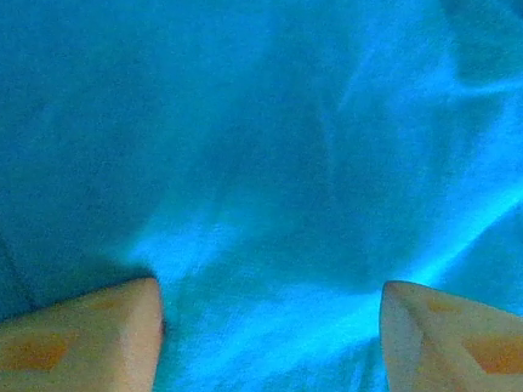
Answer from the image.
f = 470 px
How far is the fabric at [278, 83] from where the picture was taken? Give it in inches. No need to be exact. Spell it out. Answer: Four inches.
End effector frame, image vertical: up or down toward the fabric at [278, 83]? Answer: Up.
